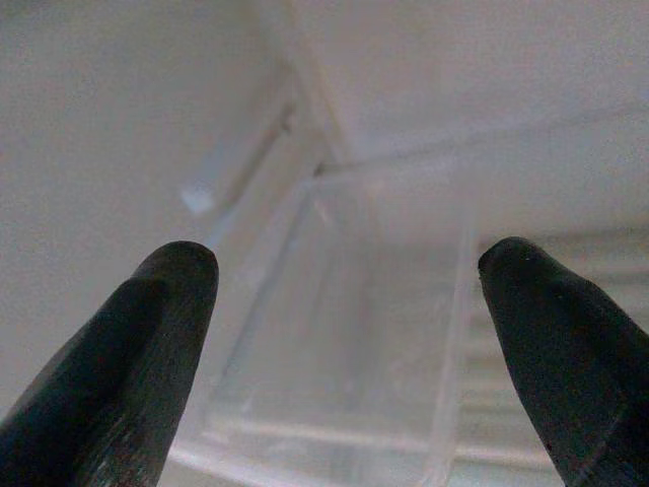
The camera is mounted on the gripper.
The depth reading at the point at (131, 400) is 5.9 centimeters.
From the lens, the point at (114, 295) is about 8.1 centimeters away.
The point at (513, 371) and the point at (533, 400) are 0.8 centimeters apart.
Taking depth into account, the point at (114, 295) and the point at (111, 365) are 2.6 centimeters apart.
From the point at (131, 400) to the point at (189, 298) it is 2.4 centimeters.
